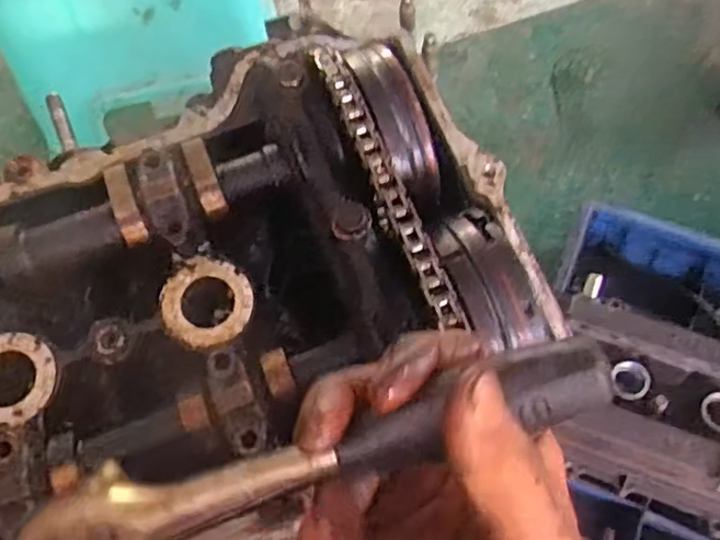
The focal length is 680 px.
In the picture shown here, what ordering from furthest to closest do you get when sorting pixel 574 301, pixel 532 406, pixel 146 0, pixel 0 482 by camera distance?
pixel 146 0, pixel 574 301, pixel 0 482, pixel 532 406

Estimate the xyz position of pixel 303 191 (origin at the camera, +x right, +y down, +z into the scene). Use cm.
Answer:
(-2.6, -3.7, 31.5)

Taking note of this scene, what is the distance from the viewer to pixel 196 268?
0.312 meters

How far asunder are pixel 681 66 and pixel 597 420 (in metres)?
0.606

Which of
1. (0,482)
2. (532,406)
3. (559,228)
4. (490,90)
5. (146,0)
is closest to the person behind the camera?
(532,406)

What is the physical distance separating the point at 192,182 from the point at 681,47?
3.056 ft

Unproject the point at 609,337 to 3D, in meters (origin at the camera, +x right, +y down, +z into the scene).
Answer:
(0.245, 0.066, 0.653)

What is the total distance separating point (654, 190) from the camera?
0.915 metres

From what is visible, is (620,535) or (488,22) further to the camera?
(488,22)

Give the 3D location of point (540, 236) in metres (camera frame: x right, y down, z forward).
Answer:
(0.249, -0.047, 0.916)

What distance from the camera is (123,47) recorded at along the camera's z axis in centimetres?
83.1

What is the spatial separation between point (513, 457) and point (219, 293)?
0.170m

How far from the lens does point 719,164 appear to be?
87.8 cm

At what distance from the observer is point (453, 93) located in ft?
3.523

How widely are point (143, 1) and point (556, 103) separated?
0.586m

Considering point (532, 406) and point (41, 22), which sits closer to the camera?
point (532, 406)

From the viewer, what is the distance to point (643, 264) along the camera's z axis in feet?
2.643

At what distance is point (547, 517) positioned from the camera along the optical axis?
0.181m

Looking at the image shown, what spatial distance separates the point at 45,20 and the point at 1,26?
0.173 feet

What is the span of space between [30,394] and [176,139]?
5.09 inches

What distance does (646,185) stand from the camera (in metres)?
0.916

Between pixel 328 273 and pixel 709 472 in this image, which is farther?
pixel 709 472

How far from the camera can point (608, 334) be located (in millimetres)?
655
